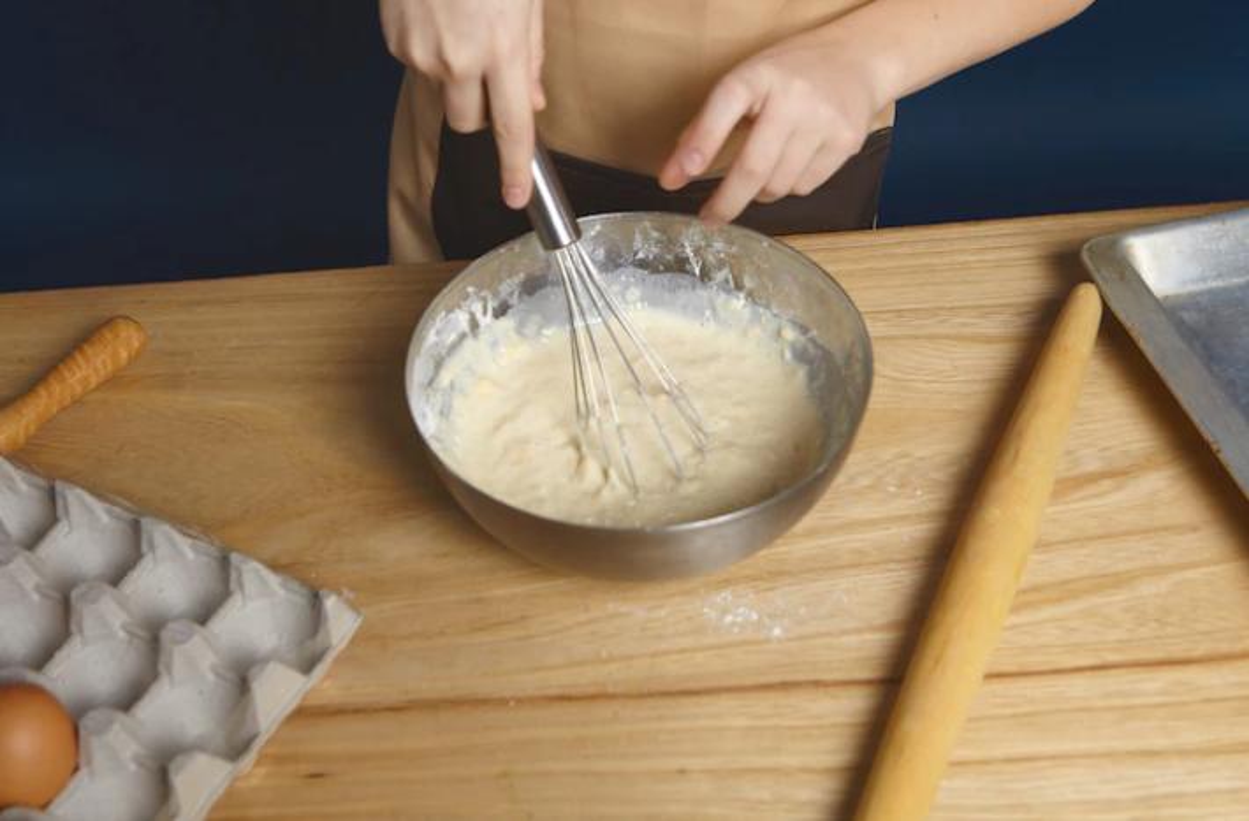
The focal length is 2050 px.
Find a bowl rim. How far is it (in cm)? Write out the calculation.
Location: (653, 528)
Opposite edges: (403, 380), (871, 391)
Size in the image = √((871 − 403)² + (391 − 380)²) = 468 px
Actual size ≈ 22.4 cm
Depth = focal length × actual size / size in the image = 2050 × 22.4 / 468 = 98.1 cm
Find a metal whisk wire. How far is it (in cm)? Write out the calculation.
Location: (602, 338)
Opposite edges: (535, 152), (676, 475)
Size in the image = √((676 − 535)² + (475 − 152)²) = 352 px
Actual size ≈ 18.8 cm
Depth = focal length × actual size / size in the image = 2050 × 18.8 / 352 = 109.5 cm
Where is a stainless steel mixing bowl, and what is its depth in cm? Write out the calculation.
Location: (657, 255)
Opposite edges: (410, 406), (871, 357)
Size in the image = √((871 − 410)² + (406 − 357)²) = 464 px
Actual size ≈ 24.7 cm
Depth = focal length × actual size / size in the image = 2050 × 24.7 / 464 = 109.1 cm
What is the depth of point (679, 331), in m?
1.15
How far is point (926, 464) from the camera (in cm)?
107.0
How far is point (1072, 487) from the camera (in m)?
1.06
